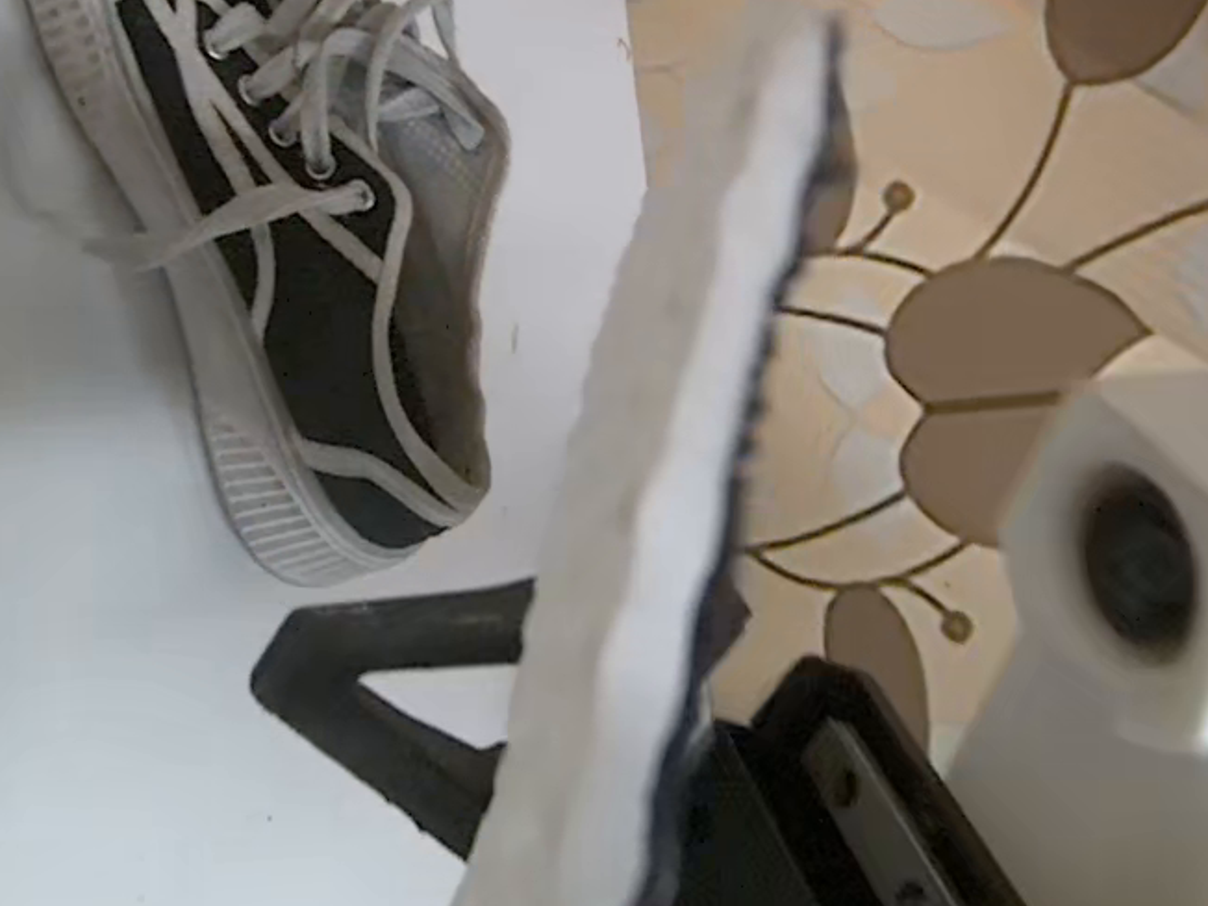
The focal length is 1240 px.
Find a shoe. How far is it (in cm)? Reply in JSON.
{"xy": [304, 147], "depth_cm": 35.0}
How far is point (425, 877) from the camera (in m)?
0.453
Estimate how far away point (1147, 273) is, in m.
0.649
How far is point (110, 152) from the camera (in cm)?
35.7
